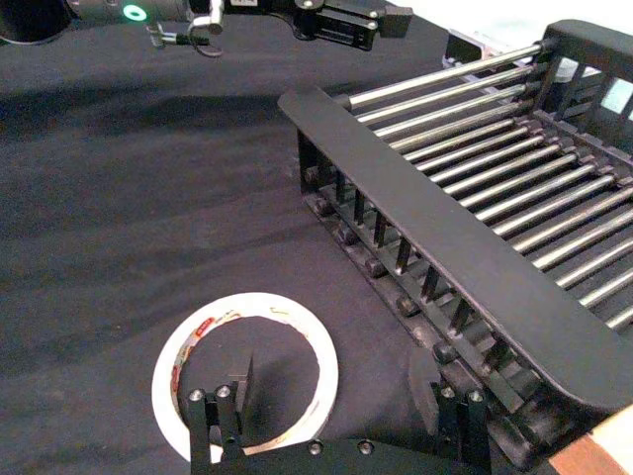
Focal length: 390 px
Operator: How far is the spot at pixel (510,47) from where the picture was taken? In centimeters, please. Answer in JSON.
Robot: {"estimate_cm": 38.1}
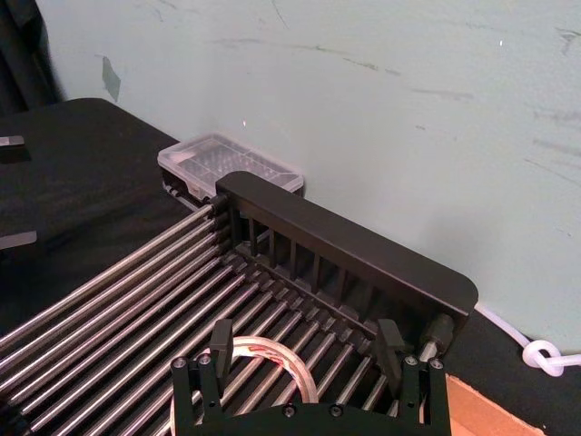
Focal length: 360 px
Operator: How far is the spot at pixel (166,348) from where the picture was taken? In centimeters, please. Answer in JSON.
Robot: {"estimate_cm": 27.5}
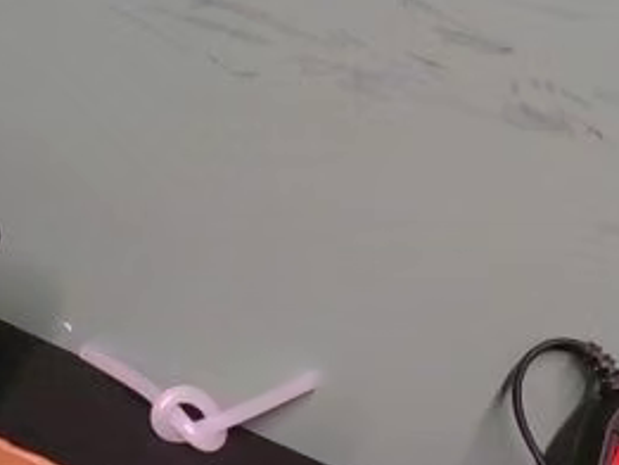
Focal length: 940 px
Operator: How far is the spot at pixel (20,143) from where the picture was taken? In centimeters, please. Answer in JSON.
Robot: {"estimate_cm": 36.4}
